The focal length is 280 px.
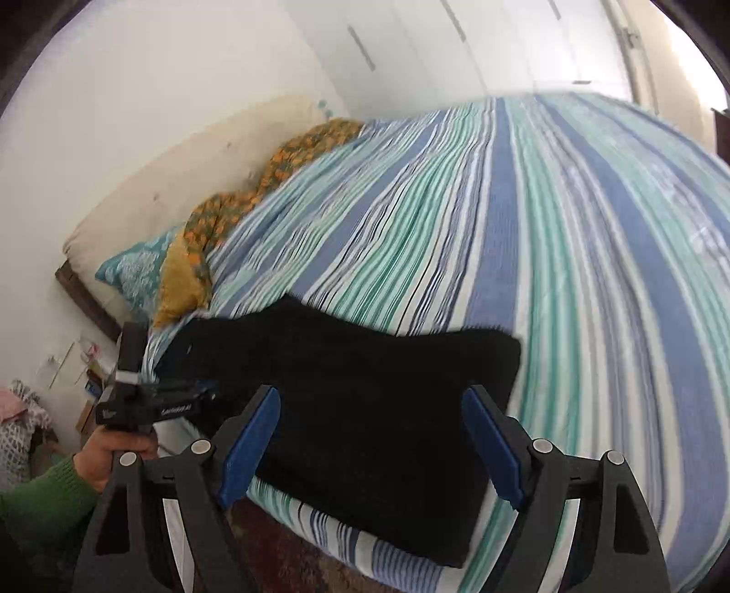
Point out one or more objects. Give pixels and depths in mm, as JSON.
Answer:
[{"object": "black pants", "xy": [365, 410], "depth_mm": 231}]

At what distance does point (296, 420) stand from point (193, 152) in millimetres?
1226

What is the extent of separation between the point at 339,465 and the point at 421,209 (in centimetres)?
42.8

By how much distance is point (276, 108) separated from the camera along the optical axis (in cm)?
121.1

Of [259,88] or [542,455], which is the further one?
[259,88]

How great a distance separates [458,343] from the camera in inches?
9.26

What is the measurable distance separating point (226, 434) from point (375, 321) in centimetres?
25.7

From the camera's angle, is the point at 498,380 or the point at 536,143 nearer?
the point at 498,380

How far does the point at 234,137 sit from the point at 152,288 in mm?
819

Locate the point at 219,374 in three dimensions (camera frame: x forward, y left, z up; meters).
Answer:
(0.363, 0.218, -0.089)

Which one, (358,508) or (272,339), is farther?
(272,339)

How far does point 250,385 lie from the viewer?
0.320 meters

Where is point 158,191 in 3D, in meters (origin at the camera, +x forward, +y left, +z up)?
(0.796, 0.825, 0.480)

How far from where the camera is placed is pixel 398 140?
1.002 metres

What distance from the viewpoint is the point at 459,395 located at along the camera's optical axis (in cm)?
20.1

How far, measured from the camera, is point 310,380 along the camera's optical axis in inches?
11.22

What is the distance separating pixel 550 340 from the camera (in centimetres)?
20.4

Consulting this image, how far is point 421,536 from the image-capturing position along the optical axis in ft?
0.436
